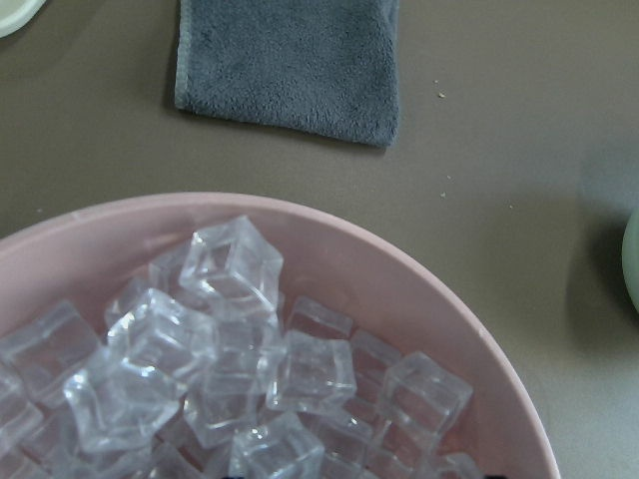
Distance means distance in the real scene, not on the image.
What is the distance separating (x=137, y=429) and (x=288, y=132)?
17.3cm

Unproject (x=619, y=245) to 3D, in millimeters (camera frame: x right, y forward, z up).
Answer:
(198, 305, -5)

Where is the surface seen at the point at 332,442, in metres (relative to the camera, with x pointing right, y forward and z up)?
(0.004, 0.162, -0.072)

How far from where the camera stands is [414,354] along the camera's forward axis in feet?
0.539

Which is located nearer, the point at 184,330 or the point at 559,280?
the point at 184,330

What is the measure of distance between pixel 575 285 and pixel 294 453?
8.53 inches

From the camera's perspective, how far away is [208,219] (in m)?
0.135

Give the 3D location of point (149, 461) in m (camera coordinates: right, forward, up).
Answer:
(-0.055, 0.147, -0.072)

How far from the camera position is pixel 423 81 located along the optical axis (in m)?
0.295

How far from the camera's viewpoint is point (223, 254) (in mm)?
136

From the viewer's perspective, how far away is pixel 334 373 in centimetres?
16.4

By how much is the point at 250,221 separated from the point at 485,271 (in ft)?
0.581

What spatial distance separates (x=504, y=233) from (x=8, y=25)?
11.20 inches

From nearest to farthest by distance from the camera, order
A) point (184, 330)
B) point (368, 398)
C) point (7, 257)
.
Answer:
point (7, 257), point (184, 330), point (368, 398)

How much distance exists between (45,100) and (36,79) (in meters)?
0.012

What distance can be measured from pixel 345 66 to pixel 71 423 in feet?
0.719

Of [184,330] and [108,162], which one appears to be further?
[108,162]

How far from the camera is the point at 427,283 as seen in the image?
0.146 m

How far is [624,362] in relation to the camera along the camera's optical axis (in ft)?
0.921

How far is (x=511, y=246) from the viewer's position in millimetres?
280

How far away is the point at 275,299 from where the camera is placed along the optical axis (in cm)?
14.5

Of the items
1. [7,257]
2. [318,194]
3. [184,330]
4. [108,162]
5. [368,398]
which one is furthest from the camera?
[318,194]

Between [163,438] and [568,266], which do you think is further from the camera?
[568,266]
